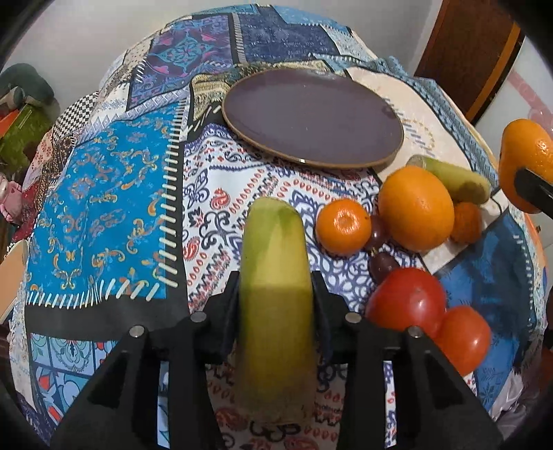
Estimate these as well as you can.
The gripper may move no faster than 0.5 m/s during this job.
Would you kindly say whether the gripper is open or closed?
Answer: The gripper appears to be closed around an object.
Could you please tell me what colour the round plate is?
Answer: The round plate is a dark brownish-purple.
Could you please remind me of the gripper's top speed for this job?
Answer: The gripper's top speed for this job is 0.5 m/s.
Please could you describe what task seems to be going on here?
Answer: The gripper seems to be picking up or moving a long yellow-green item among other fruit-like objects on a cloth.
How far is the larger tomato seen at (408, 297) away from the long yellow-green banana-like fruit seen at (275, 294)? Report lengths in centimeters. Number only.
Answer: 6.3
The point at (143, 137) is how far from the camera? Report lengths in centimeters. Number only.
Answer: 19.3
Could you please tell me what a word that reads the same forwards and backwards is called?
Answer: A word that reads the same forwards and backwards is called a palindrome.
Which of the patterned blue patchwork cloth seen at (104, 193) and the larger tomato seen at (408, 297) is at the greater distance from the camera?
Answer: patterned blue patchwork cloth
